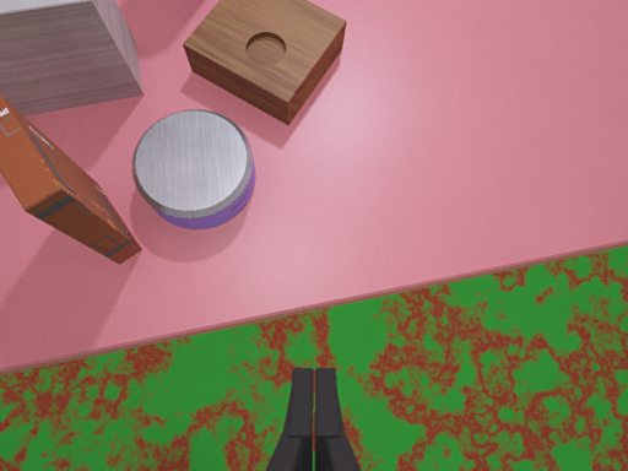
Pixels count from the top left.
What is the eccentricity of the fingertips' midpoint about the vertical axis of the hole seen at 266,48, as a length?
25 centimeters
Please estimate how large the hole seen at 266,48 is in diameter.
3 centimeters
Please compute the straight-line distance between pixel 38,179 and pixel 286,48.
21 centimeters
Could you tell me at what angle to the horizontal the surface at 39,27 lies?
90°
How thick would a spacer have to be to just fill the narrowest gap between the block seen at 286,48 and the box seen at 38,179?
12 centimeters
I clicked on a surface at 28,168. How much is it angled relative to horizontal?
0°
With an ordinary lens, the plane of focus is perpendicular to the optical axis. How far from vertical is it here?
74°
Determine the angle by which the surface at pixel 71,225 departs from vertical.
0°
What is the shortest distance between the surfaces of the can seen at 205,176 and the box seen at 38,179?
2 centimeters
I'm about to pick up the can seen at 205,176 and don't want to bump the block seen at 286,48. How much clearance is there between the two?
3 centimeters
